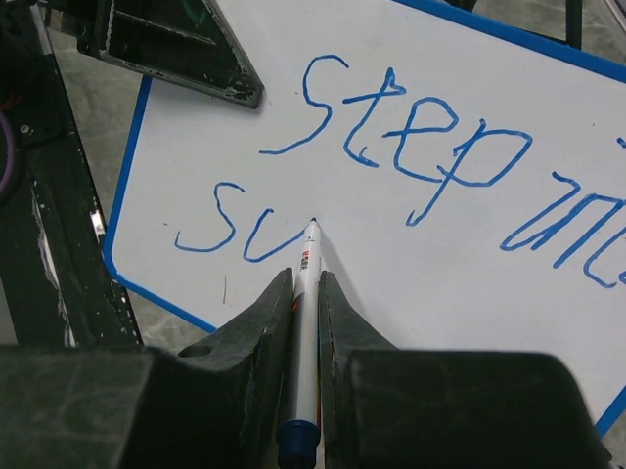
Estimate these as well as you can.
**Is the spot at column 415, row 320 nearer the camera than the spot at column 549, row 23, or is it the reverse?
a. the spot at column 415, row 320
b. the spot at column 549, row 23**
a.

**How far into the scene is the spot at column 262, row 74, counting from the camera?
a. 196 mm
b. 115 mm
c. 40 mm
d. 68 mm**
a.

**Say the depth of the spot at column 193, row 133.
a. 212 mm
b. 130 mm**
a.

**Distance between the spot at column 549, row 23 and the spot at column 191, row 178 please
a. 394 mm
b. 557 mm
c. 279 mm**
b.

**Can you tell how far the white marker seen at column 310, row 283 is from the camera?
a. 140 mm
b. 75 mm
c. 40 mm**
a.

**Less than 300 mm from the camera: is that where the spot at column 296, row 137 is?
a. Yes
b. No**
a.

**Can you tell how far the spot at column 191, row 178 is from the camera?
a. 217 mm
b. 117 mm**
a.

**Less than 300 mm from the camera: is that where the spot at column 86, row 277 is?
a. No
b. Yes**
a.

